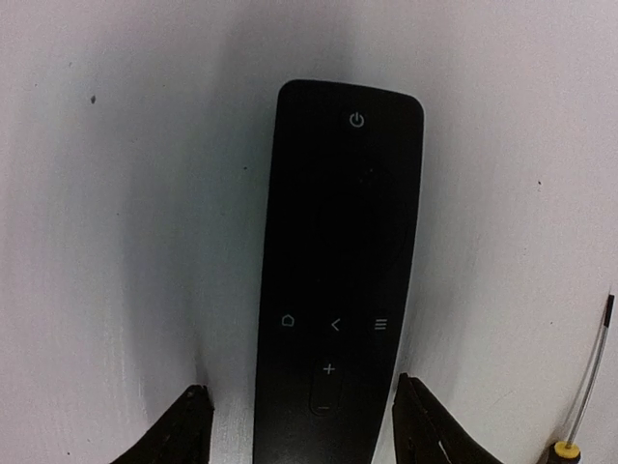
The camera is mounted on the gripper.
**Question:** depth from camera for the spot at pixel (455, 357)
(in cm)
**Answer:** 10 centimeters.

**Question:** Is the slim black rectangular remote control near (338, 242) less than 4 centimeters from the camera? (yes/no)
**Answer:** No.

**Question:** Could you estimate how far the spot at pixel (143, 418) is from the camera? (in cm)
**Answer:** 9 centimeters.

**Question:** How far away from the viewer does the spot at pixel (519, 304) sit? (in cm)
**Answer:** 10 centimeters.

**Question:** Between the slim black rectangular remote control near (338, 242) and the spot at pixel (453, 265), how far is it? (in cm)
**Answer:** 4 centimeters.

